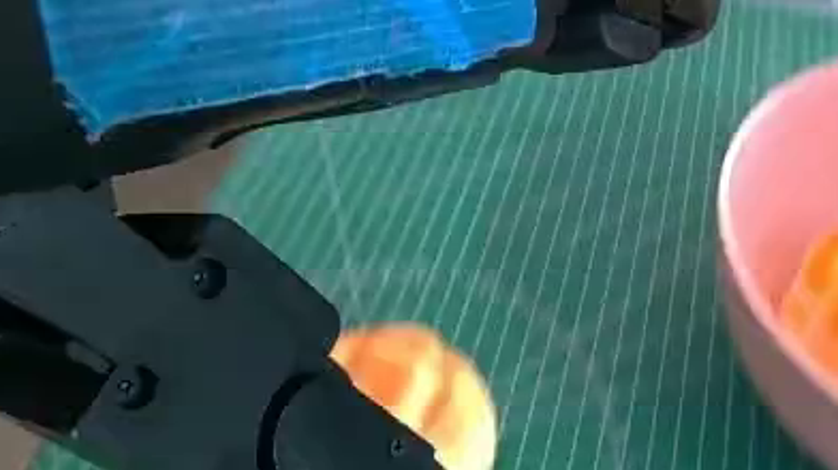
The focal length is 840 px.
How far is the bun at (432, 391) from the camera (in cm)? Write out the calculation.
Real span ≈ 6.5 cm
Opposite edges: (368, 327), (495, 454)
Span in pixels = √((495 - 368)² + (454 - 327)²) = 180 px
Depth = focal length · real span / span in pixels = 840 · 6.5 / 180 = 30.3 cm
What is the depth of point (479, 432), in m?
0.30
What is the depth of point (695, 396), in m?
0.34
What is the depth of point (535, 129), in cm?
43.8
